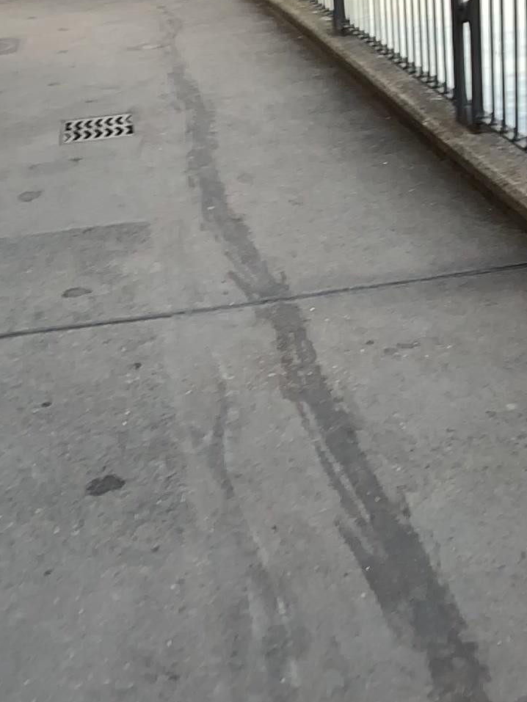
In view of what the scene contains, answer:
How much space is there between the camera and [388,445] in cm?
275

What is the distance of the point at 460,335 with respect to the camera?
325 cm

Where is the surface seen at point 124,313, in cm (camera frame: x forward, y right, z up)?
(361, -43, 11)

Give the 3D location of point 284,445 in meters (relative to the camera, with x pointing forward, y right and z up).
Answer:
(2.80, 0.05, -0.22)

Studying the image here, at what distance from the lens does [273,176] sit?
4.73 m

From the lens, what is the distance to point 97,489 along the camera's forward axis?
268 centimetres

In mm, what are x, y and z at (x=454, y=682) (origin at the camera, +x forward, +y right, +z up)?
(2039, 312, -540)

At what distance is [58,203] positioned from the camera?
4672 millimetres

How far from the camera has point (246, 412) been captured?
296 cm

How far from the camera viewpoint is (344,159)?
4857 mm

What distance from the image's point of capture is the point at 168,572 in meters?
2.38

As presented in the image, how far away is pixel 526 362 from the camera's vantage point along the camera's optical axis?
3067mm
